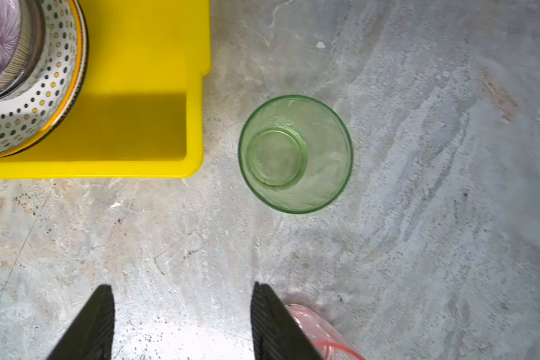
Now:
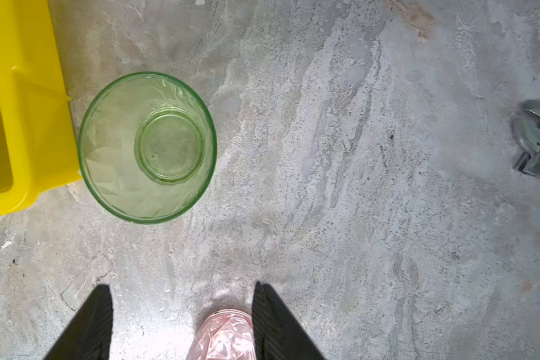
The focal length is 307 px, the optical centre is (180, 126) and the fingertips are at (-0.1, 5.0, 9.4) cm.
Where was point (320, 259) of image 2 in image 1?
[386, 281]
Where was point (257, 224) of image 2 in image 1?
[337, 240]
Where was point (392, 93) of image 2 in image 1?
[472, 159]
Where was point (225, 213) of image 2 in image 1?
[310, 224]
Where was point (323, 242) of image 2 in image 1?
[391, 268]
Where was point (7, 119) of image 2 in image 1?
[191, 104]
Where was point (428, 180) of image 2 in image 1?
[491, 238]
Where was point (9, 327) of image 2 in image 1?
[103, 275]
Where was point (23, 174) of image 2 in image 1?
[196, 150]
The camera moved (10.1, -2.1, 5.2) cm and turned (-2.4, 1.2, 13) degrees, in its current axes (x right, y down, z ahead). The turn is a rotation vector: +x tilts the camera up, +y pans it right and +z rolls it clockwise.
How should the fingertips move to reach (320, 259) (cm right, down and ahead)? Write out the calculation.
In image 1: (386, 281)
Lens distortion: small
Without the rotation = (386, 281) rotated by (2.4, -1.2, -13) degrees = (401, 216)
Disparity in x = 401 - 320 = 81 px
Pixels from centre = 401 - 180 = 221 px
Depth = (focal length * move right - pixels from centre * move ahead) / disparity = (307 * 10.1 - 221 * 5.2) / 81 = (3100.7 - 1149.2) / 81 = 1951.5 / 81 = 24.1 cm
Right of the camera ~ 10.9 cm
Down from the camera ~ 9.7 cm
Offset = (right, down, depth) - fingertips = (10.9, 9.7, 24.1) - (-0.1, 5.0, 9.4) = (11.0, 4.7, 14.7) cm
Would closing now pinch that exact spot? no
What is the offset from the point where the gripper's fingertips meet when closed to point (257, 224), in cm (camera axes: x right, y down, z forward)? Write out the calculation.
In image 1: (337, 240)
Lens distortion: small
Without the rotation = (337, 240) rotated by (2.4, -1.2, -13) degrees = (347, 188)
Disparity in x = 347 - 257 = 90 px
Pixels from centre = 347 - 180 = 167 px
Depth = (focal length * move right - pixels from centre * move ahead) / disparity = (307 * 10.1 - 167 * 5.2) / 90 = (3100.7 - 868.4) / 90 = 2232.3 / 90 = 24.8 cm
Right of the camera ~ 6.2 cm
Down from the camera ~ 7.4 cm
Offset = (right, down, depth) - fingertips = (6.2, 7.4, 24.8) - (-0.1, 5.0, 9.4) = (6.3, 2.4, 15.4) cm
Would closing now pinch that exact spot? no
